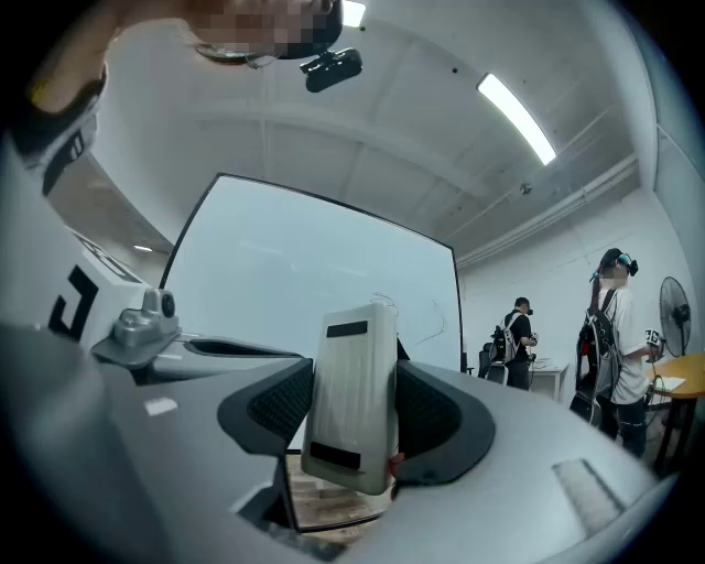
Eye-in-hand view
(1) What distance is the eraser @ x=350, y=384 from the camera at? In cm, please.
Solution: Approx. 8.4 centimetres.
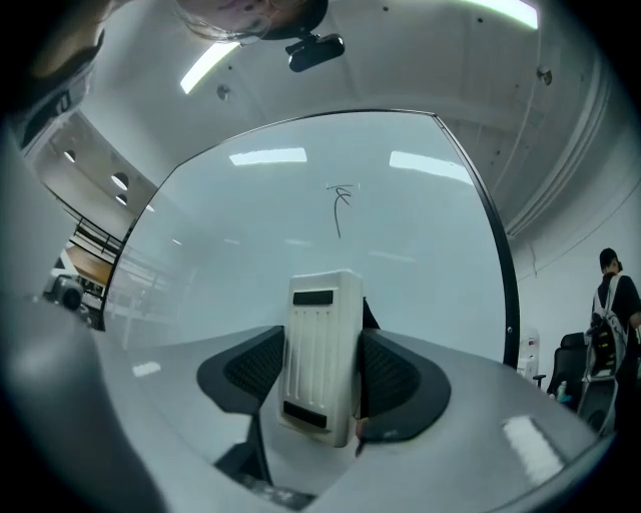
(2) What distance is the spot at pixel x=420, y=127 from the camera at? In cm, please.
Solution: Approx. 22.9 centimetres.
